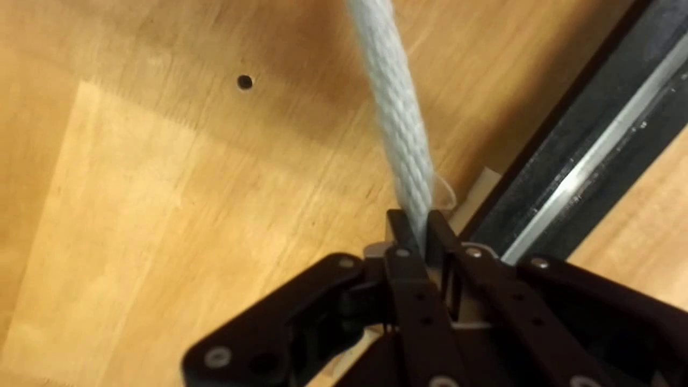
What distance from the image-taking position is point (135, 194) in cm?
26.9

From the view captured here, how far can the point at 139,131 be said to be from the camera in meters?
0.25

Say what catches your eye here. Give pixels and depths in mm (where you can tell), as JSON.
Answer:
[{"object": "rope", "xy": [394, 90]}, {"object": "groove", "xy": [574, 175], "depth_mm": 226}]

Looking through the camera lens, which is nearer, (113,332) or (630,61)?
(630,61)

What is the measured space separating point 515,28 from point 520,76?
0.03 metres

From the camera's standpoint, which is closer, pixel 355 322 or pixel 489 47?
pixel 355 322

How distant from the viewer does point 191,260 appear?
29.5 cm

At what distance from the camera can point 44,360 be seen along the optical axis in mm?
325

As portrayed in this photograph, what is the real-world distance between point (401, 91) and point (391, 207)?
0.15m

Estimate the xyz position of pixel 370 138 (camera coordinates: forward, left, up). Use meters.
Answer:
(0.265, -0.016, 0.039)

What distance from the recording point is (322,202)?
284 millimetres

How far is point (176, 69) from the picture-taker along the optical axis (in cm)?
23.6

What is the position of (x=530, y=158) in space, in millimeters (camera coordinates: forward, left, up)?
(220, -103, 21)

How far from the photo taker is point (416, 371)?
0.07 m

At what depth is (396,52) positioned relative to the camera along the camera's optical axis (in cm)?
14.5

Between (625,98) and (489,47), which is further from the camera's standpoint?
(489,47)

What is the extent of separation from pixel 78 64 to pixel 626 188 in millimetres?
329

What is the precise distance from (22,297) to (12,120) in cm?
14.1
